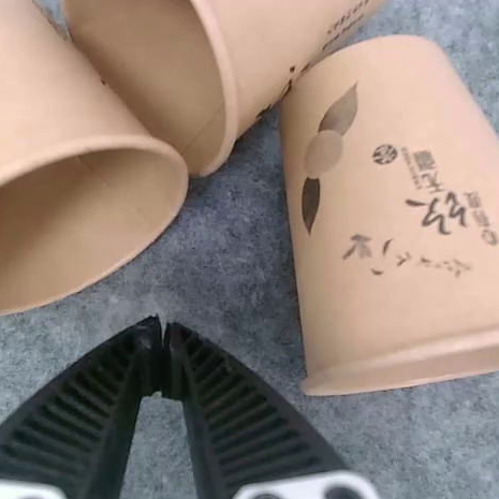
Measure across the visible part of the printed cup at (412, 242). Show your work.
Physical span ≈ 10.0 cm
Endpoints: (394, 35), (425, 384)
Span in the image = √((425 − 394)² + (384 − 35)²) = 350 px
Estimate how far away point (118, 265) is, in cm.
15.7
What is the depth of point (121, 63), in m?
0.171
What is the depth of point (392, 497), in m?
0.148
